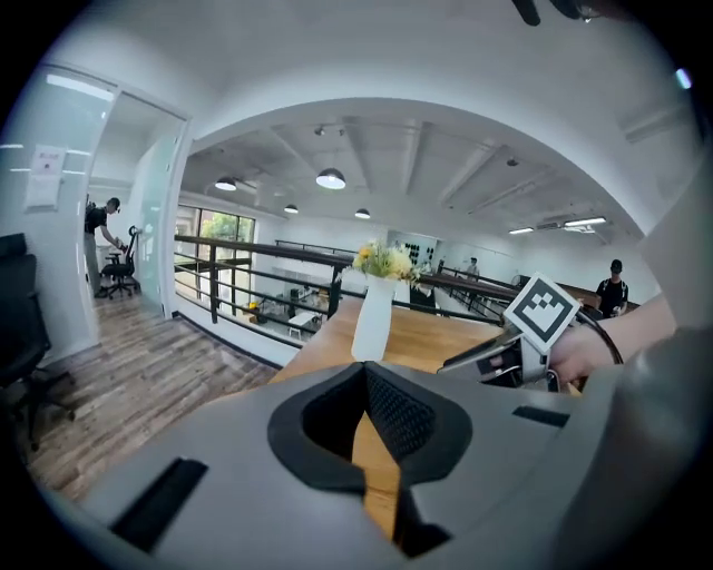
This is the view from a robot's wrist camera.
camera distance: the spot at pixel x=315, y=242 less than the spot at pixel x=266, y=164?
No.
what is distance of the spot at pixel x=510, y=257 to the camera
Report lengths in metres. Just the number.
6.08
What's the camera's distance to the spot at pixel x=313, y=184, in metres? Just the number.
5.96
